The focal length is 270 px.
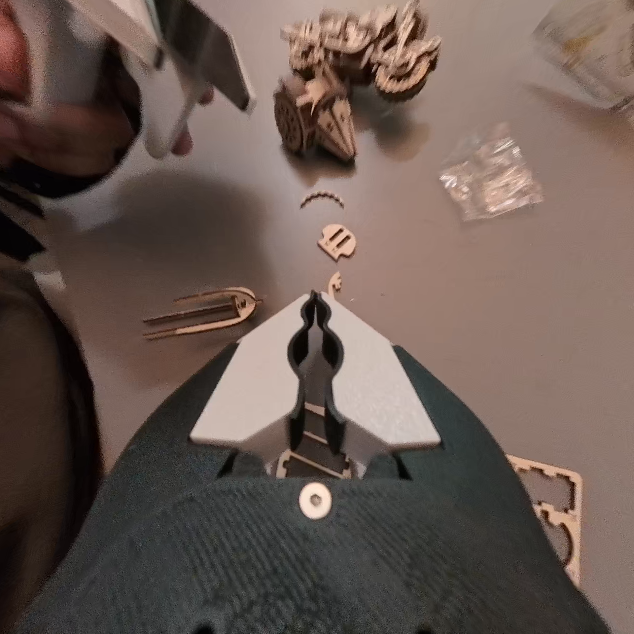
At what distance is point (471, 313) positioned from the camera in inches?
6.92

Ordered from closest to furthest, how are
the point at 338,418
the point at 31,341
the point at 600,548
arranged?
the point at 338,418
the point at 600,548
the point at 31,341

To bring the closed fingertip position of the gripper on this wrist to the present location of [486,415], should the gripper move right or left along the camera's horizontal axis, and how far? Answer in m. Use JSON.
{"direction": "right", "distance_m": 0.103}

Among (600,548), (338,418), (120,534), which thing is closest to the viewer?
(120,534)

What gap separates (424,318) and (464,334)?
0.027 metres

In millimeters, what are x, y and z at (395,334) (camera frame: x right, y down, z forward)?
(52, 12, 176)

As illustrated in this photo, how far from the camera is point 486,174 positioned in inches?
7.69

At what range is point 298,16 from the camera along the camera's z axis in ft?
0.809

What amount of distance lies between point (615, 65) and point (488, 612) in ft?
1.054

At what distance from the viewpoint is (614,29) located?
17.6 cm

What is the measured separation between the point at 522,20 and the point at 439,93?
0.103 meters

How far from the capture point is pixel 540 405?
160 millimetres

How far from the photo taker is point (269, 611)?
1.50 inches

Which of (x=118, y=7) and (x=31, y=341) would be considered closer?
(x=118, y=7)

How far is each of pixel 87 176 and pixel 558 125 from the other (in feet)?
1.074

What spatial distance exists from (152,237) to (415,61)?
0.739ft

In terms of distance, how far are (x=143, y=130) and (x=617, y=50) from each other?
1.010ft

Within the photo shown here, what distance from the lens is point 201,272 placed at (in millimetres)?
197

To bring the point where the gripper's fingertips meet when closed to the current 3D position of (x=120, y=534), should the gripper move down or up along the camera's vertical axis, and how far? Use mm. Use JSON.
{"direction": "down", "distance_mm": 54}

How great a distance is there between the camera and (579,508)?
14.3 centimetres

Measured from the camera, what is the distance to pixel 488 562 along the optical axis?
0.140ft

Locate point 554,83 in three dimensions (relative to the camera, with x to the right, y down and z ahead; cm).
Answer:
(18.8, -18.5, 21.0)

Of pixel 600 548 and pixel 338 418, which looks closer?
pixel 338 418

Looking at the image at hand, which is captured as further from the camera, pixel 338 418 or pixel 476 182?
pixel 476 182

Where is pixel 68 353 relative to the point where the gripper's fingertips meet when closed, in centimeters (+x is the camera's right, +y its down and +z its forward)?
(-18.2, 4.1, 4.2)

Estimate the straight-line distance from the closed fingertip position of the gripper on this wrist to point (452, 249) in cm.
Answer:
10.6

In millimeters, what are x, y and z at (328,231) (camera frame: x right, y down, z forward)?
(8, -62, 194)
